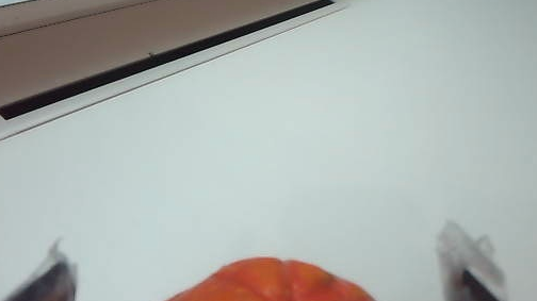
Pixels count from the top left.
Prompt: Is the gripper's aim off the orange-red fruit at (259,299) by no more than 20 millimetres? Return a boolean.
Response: True

